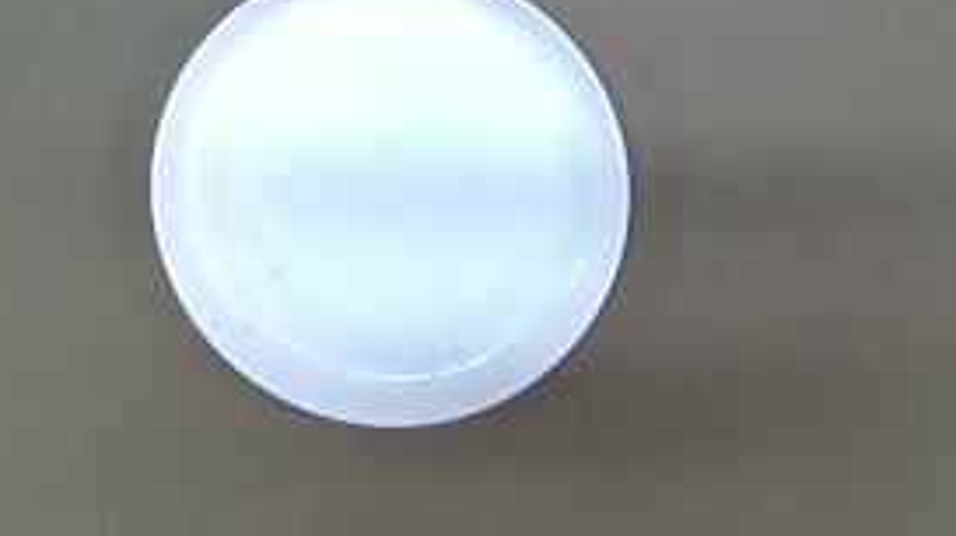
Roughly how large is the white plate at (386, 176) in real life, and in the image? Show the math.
Actual size ≈ 18.4 cm
Opposite edges: (222, 22), (559, 359)
Size in the image = √((559 − 222)² + (359 − 22)²) = 477 px
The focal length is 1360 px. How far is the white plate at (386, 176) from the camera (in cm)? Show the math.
Depth = focal length × actual size / size in the image = 1360 × 18.4 / 477 = 52.5 cm
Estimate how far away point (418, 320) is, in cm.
54.7
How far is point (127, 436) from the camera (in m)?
0.560
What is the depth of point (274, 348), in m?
0.545
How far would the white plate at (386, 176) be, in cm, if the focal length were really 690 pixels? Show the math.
Depth = focal length × actual size / size in the image = 690 × 18.4 / 477 = 26.6 cm
